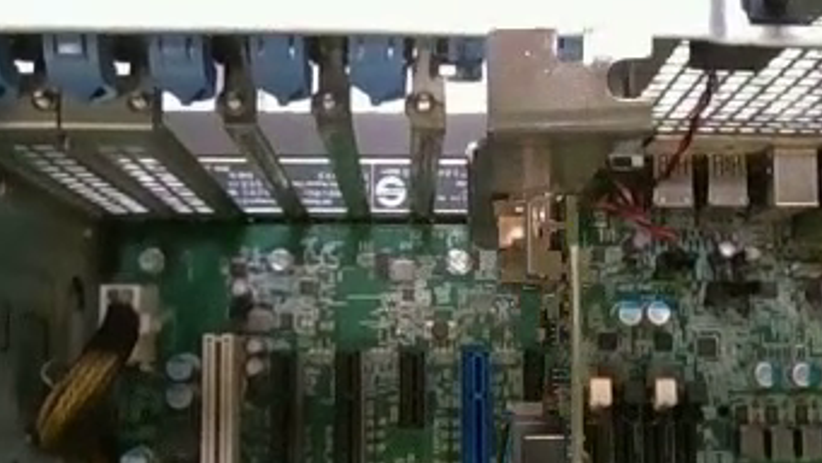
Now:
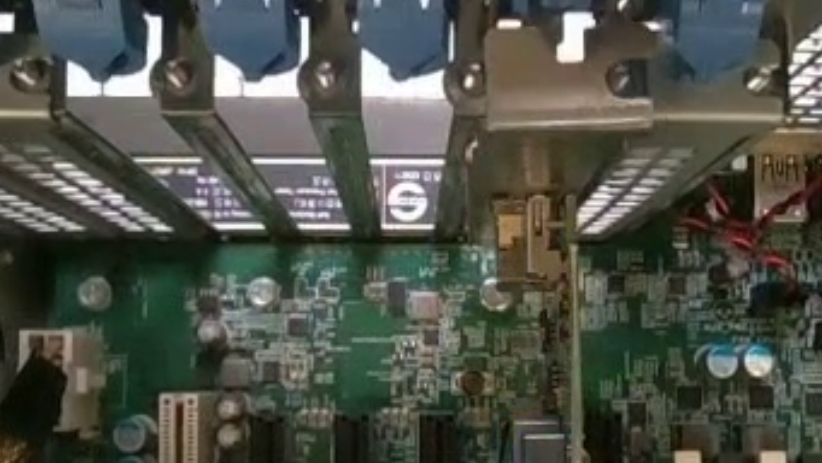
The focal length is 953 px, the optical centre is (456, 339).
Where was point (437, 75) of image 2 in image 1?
[401, 101]
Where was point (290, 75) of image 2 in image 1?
[305, 102]
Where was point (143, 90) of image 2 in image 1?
[211, 111]
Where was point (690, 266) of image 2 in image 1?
[608, 241]
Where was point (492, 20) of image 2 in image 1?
[437, 64]
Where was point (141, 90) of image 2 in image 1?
[209, 111]
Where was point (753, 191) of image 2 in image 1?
[652, 183]
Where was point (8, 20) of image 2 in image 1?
[126, 67]
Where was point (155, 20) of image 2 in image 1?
[220, 66]
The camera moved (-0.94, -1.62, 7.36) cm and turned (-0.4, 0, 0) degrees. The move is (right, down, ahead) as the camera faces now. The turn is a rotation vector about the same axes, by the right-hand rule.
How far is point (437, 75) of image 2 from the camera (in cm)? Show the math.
In image 1: (401, 101)
Lens distortion: small
Without the rotation = (401, 101) rotated by (0.4, 0, 0) degrees = (401, 94)
Disparity in x = 401 − 437 = -36 px
Pixels from centre = 401 − 456 = -55 px
Depth = (focal length × move right − pixels from centre × move ahead) / disparity = (953 × (-0.94) − (-55) × 7.36) / (-36) = (-895.82 − (-404.8)) / (-36) = -491.02 / (-36) = 13.6 cm
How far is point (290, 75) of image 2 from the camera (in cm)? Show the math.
In image 1: (305, 102)
Lens distortion: small
Without the rotation = (305, 102) rotated by (0.4, 0, 0) degrees = (305, 95)
Disparity in y = 95 − 75 = 20 px
Pixels from centre = 95 − 339 = -244 px
Depth = (focal length × move down − pixels from centre × move ahead) / disparity = (953 × (-1.62) − (-244) × 7.36) / 20 = (-1543.86 − (-1795.84)) / 20 = 251.98 / 20 = 12.6 cm
